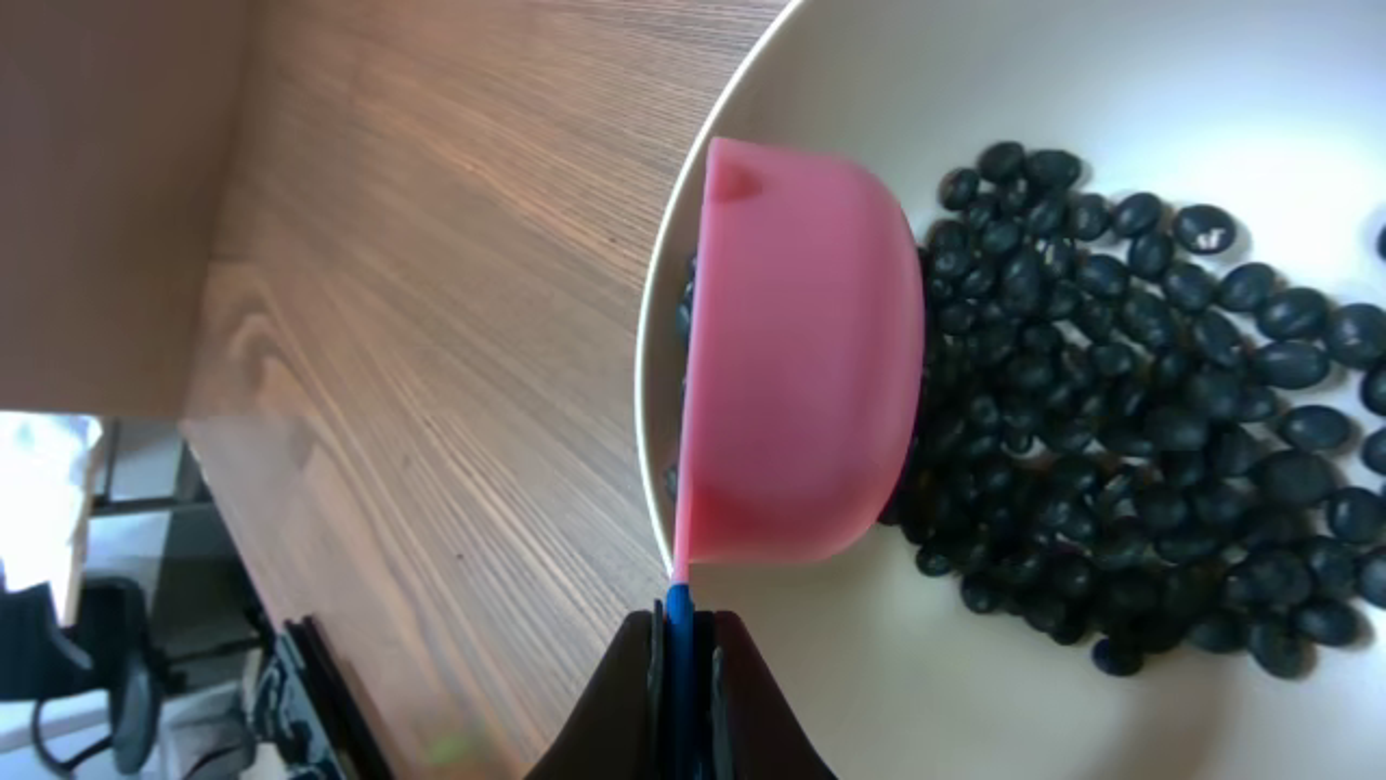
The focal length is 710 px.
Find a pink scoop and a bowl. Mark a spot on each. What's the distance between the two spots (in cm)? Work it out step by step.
Pink scoop: at (806, 354), depth: about 9.4 cm
Bowl: at (1209, 96), depth: about 13.3 cm
Offset across the image: about 9.8 cm
Depth offset = 13.3 - 9.4 = 3.9 cm
Straight-line distance = sqrt(offset across the image^2 + depth offset^2) = sqrt(9.8^2 + 3.9^2) = 10.5 cm
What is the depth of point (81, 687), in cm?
195.2
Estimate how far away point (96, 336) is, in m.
0.69
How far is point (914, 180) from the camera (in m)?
0.16
